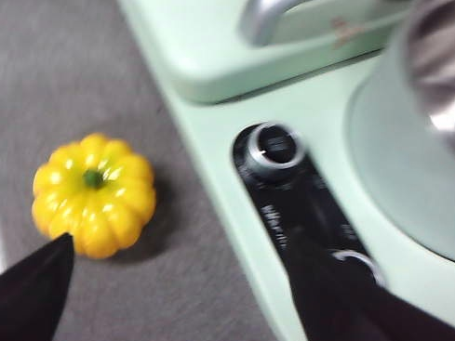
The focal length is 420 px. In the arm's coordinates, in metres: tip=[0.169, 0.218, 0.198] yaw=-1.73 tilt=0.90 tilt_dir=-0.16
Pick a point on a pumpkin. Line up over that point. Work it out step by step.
Pumpkin: pixel (94, 193)
Where the gripper would land: (175, 325)
Gap right in the picture ≈ -0.053 m
Gap up in the picture ≈ 0.069 m
Picture right, in the arm's axes = (cos(yaw), sin(yaw)) = (cos(-1.73), sin(-1.73)) = (-0.159, -0.987)
Picture up, in the arm's axes = (-sin(yaw), cos(yaw)) = (0.987, -0.159)
Move = gap right × picture right + gap up × picture up = -0.053 × (-0.159, -0.987) + 0.069 × (0.987, -0.159) = (0.077, 0.041) m
Target = tip + move = (0.169, 0.218) + (0.077, 0.041) = (0.246, 0.259) m
Length of the move = √(0.077² + 0.041²) = 0.087 m
Lined up to begin with (within 0.02 m)? 0.087 ≥ 0.02, so no
